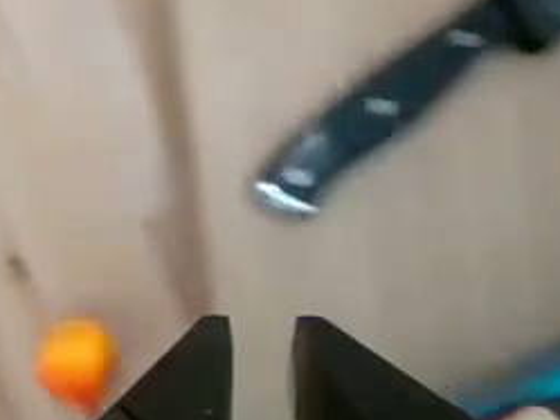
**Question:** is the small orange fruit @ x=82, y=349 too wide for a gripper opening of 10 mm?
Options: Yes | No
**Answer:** Yes

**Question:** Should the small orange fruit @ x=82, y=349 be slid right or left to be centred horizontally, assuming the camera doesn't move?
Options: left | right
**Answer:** right

